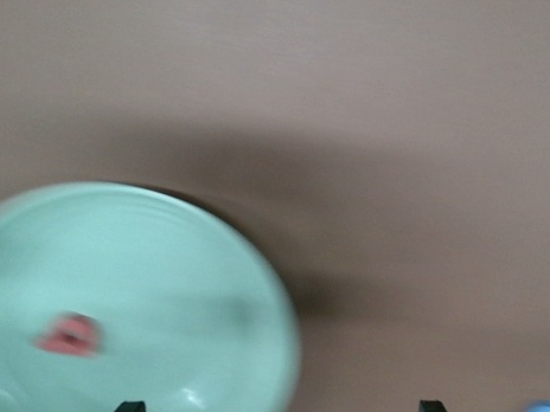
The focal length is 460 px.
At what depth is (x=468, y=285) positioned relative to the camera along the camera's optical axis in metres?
0.288

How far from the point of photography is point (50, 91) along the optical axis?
260 millimetres

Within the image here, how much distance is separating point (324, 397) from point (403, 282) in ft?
0.324

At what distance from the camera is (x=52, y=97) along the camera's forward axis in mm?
260

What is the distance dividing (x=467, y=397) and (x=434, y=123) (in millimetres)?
195

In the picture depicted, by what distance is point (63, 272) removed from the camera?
28.1 centimetres

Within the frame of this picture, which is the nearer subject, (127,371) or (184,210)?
(184,210)

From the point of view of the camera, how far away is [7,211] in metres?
0.255

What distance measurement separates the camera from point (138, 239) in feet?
0.905

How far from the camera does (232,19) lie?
0.821ft

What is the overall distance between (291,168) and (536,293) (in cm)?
18.4

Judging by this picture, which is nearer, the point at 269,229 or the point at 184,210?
the point at 184,210

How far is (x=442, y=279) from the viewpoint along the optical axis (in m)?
0.287

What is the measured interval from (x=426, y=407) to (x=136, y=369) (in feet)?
0.708

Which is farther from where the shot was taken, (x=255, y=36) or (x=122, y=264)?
(x=122, y=264)

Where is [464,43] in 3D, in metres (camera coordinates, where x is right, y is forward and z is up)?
(0.105, 0.252, 0.090)

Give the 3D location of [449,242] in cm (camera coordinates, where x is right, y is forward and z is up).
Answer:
(11.0, 28.1, -2.3)

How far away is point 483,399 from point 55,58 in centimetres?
34.5

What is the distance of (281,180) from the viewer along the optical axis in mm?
272

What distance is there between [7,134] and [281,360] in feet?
0.656

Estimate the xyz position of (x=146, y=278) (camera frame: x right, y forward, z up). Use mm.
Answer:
(-77, 282, -45)
